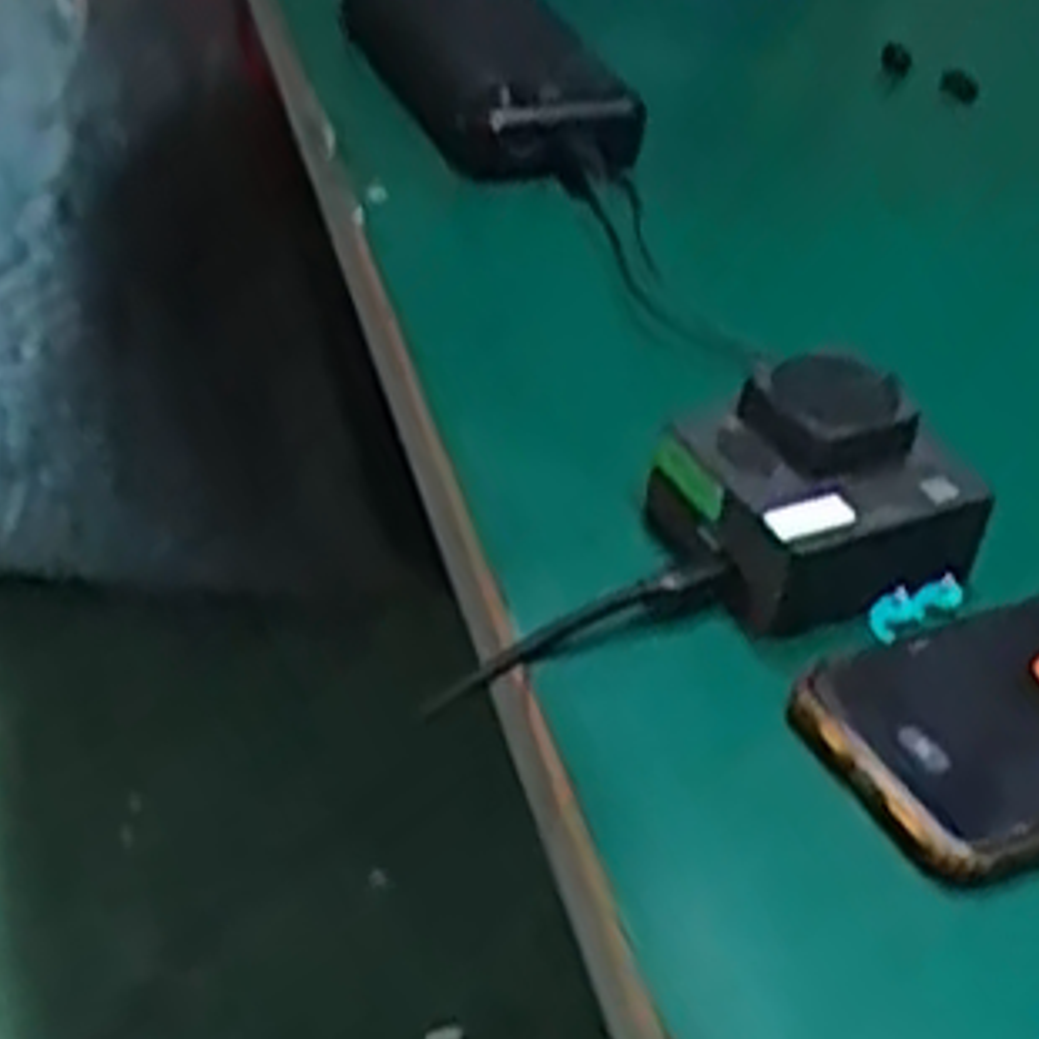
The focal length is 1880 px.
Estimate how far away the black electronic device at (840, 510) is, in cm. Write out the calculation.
Edge pixels: (778, 359), (964, 580)
Physical span ≈ 8.5 cm
Apparent span = √((964 - 778)² + (580 - 359)²) = 289 px
Distance = focal length × physical span / apparent span = 1880 × 8.5 / 289 = 55.3 cm
